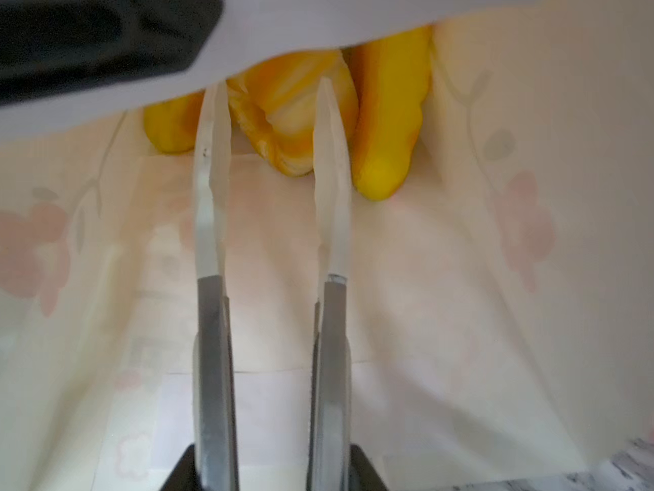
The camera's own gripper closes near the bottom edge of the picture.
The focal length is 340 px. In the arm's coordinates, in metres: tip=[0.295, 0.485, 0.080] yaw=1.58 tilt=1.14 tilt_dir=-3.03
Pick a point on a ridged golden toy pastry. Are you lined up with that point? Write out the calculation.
Ridged golden toy pastry: at (279, 126)
Where the gripper would land if it went straight down: (273, 465)
Error right in the image ≈ 0.004 m
Error up in the image ≈ 0.164 m
Image right, in the arm's axes = (cos(yaw), sin(yaw)) = (cos(1.58), sin(1.58)) = (-0.009, 1.000)
Image up, in the arm's axes = (-sin(yaw), cos(yaw)) = (-1.000, -0.009)
Move = error right * image right + error up * image up = 0.004 * (-0.009, 1.000) + 0.164 * (-1.000, -0.009) = (-0.164, 0.003) m
Target = tip + move = (0.295, 0.485) + (-0.164, 0.003) = (0.131, 0.488) m
Distance to move = sqrt((-0.164)^2 + 0.003^2) = 0.164 m
Lined up (within 0.02 m)? 0.164 >= 0.02, so no
